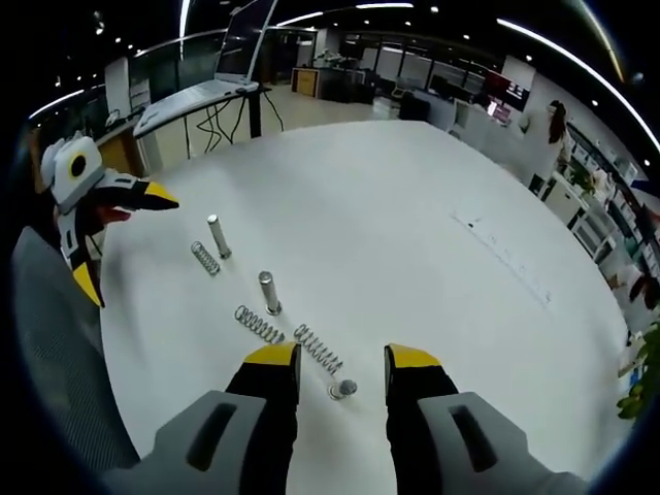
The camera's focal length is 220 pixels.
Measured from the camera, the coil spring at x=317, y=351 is 18.7cm away.
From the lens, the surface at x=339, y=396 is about 16.0cm away.
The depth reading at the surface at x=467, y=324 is 22.1cm.
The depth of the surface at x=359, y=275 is 24.9cm.
